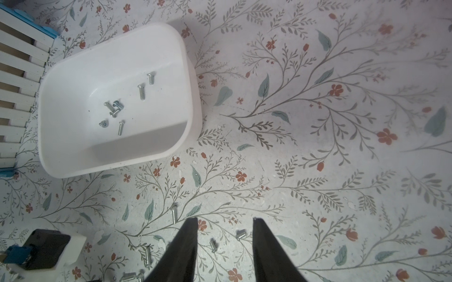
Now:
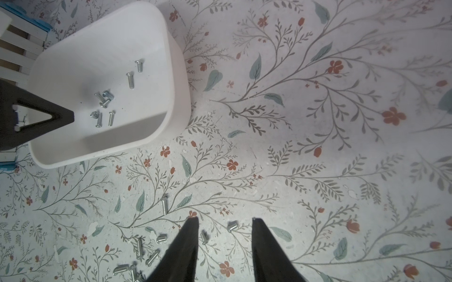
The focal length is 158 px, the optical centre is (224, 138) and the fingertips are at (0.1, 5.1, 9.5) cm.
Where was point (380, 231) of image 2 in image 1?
[376, 239]
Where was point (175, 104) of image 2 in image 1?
[192, 120]
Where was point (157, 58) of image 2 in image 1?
[169, 72]
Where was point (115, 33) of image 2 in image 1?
[131, 49]
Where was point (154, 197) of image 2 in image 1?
[163, 206]
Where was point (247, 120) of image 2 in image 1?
[255, 135]
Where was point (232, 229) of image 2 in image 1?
[240, 237]
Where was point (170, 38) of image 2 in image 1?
[187, 57]
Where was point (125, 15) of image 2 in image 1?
[143, 34]
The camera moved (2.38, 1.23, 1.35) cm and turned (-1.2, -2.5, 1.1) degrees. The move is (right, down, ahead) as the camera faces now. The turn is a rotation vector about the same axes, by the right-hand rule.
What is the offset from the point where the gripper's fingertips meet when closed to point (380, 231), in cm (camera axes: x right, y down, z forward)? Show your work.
Same point in image 1: (376, 239)
Lens distortion: small
With the camera's turn undone = (376, 239) rotated by (1.2, 2.5, -1.1) degrees = (390, 236)
Disparity in x = 390 - 380 = 10 px
Pixels from centre = 390 - 224 = 166 px
Depth = (focal length · move right - pixels from centre · move ahead) / disparity = (158 · 2.38 - 166 · 1.35) / 10 = (376.04 - 224.1) / 10 = 151.94 / 10 = 15.2 cm
Right of the camera ≈ 15.1 cm
Down from the camera ≈ 8.4 cm
From the fingertips = (right, down, depth) - fingertips = (15.1, 8.4, 15.2) - (0.1, 5.1, 9.5) = (15.0, 3.3, 5.7) cm
Between the fingers? no
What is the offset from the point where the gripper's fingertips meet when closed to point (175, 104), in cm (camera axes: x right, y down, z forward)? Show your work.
Same point in image 1: (192, 120)
Lens distortion: small
With the camera's turn undone = (192, 120) rotated by (1.2, 2.5, -1.1) degrees = (199, 117)
Disparity in x = 199 - 175 = 24 px
Pixels from centre = 199 - 224 = -25 px
Depth = (focal length · move right - pixels from centre · move ahead) / disparity = (158 · 2.38 - (-25) · 1.35) / 24 = (376.04 - (-33.75)) / 24 = 409.79 / 24 = 17.1 cm
Right of the camera ≈ -5.2 cm
Down from the camera ≈ -3.4 cm
From the fingertips = (right, down, depth) - fingertips = (-5.2, -3.4, 17.1) - (0.1, 5.1, 9.5) = (-5.3, -8.5, 7.6) cm
Between the fingers? no
